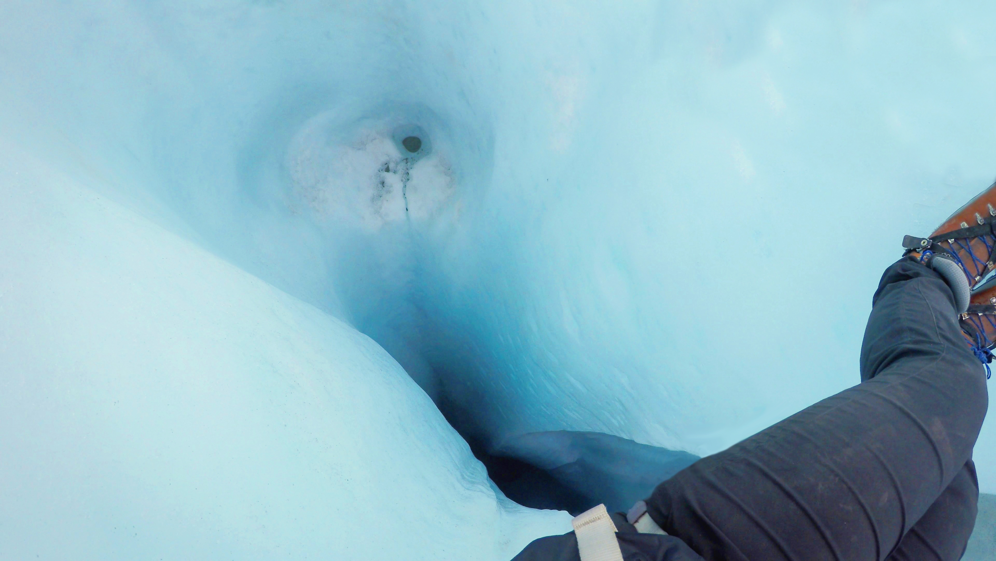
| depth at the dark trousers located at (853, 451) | 79.4 centimetres |
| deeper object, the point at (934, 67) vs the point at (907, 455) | the point at (934, 67) |
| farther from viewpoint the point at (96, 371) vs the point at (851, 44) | the point at (851, 44) |
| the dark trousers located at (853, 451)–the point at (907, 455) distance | 8.8 centimetres |
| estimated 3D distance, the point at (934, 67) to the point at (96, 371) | 143.4 centimetres |
